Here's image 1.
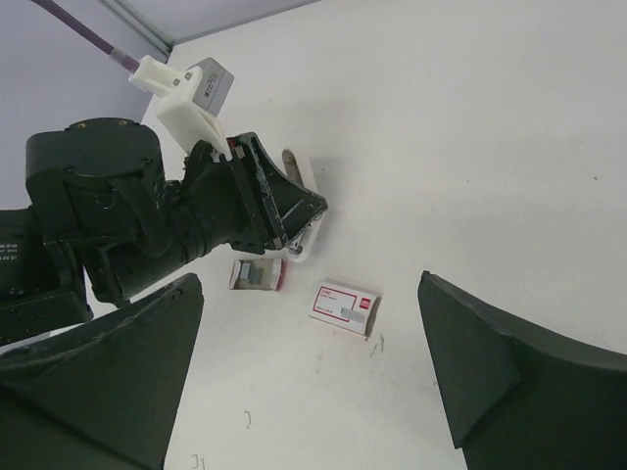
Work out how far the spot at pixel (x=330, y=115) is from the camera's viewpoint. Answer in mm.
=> 488 millimeters
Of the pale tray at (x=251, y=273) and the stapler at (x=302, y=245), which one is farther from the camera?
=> The pale tray
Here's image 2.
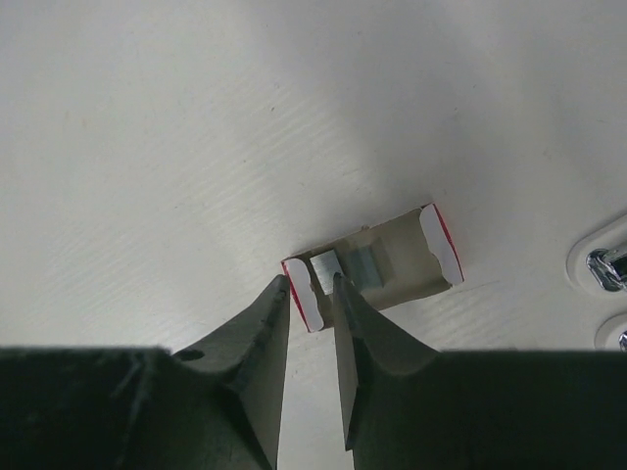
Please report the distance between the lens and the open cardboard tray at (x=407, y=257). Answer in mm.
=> 176 millimeters
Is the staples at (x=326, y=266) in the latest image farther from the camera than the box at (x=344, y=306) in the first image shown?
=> No
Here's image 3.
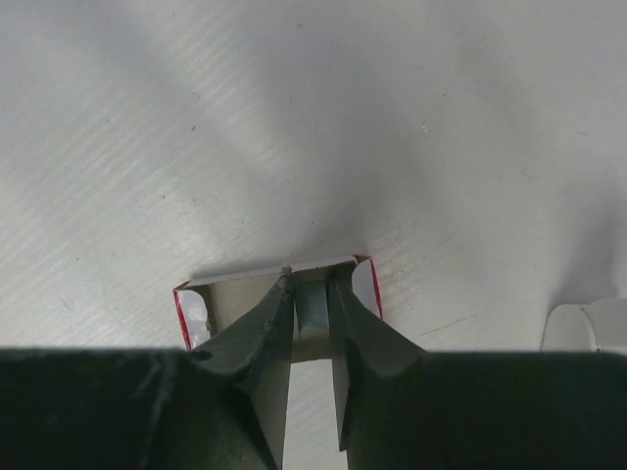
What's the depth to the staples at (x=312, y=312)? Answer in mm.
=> 151 millimeters
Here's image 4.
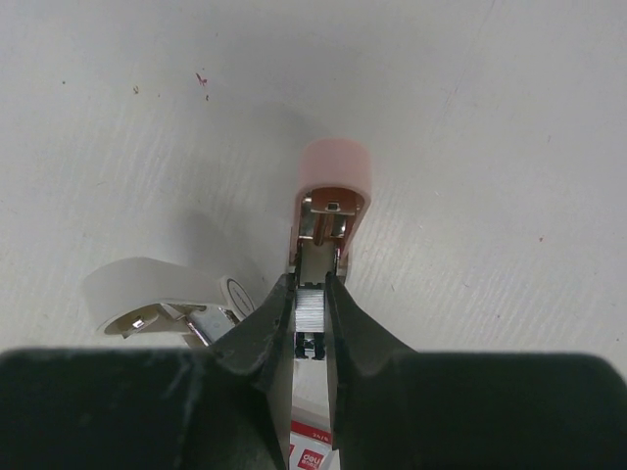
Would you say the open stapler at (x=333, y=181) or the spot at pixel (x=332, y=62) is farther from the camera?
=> The spot at pixel (x=332, y=62)
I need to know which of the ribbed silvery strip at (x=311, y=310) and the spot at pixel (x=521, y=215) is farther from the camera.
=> The spot at pixel (x=521, y=215)
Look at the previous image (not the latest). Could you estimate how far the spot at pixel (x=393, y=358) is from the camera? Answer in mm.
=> 72 millimeters
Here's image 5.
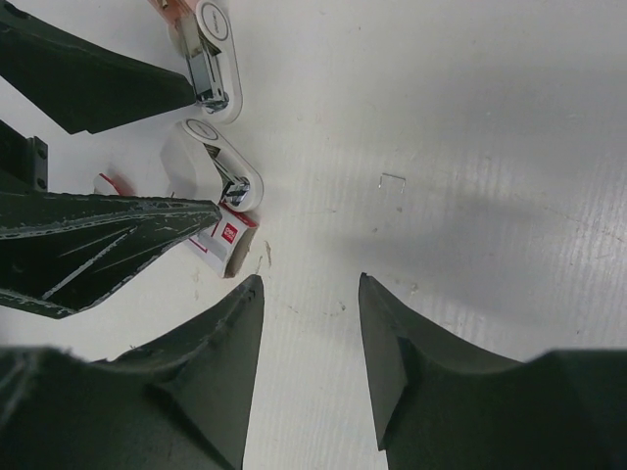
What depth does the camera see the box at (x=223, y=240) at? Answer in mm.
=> 233 millimeters
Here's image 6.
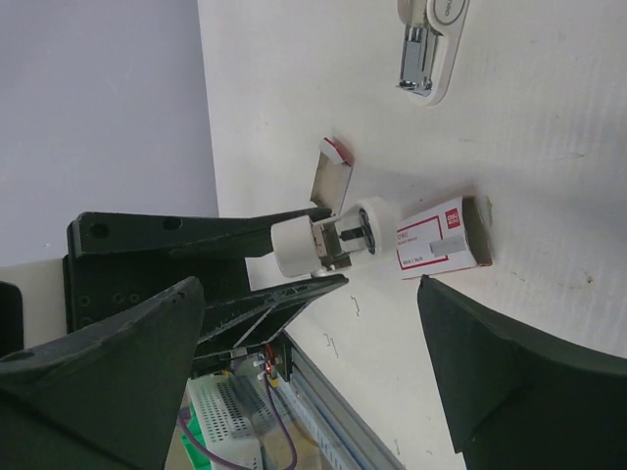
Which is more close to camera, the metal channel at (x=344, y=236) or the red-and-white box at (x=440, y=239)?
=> The metal channel
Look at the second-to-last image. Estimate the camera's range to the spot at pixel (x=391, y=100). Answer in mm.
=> 185 millimeters
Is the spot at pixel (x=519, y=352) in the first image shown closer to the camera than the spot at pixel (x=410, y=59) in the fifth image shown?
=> Yes
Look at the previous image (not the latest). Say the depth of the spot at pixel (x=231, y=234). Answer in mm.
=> 230 millimeters
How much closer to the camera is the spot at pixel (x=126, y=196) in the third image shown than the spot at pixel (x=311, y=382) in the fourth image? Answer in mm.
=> 43 millimeters
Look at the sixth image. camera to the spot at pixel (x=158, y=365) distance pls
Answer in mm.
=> 104 millimeters
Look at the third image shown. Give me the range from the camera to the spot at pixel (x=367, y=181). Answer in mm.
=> 141 millimeters
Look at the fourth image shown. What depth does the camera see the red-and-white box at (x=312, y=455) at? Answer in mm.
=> 180 millimeters
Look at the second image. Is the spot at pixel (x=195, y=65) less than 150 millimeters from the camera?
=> No
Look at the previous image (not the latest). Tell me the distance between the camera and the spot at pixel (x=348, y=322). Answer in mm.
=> 210 millimeters
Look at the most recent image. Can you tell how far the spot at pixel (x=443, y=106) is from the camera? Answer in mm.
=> 218 millimeters
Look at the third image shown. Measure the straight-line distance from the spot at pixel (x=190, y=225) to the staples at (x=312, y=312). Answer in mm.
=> 58 millimeters
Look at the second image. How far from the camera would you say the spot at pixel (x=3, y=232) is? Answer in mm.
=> 225 millimeters
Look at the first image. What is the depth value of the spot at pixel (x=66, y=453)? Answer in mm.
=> 71 millimeters
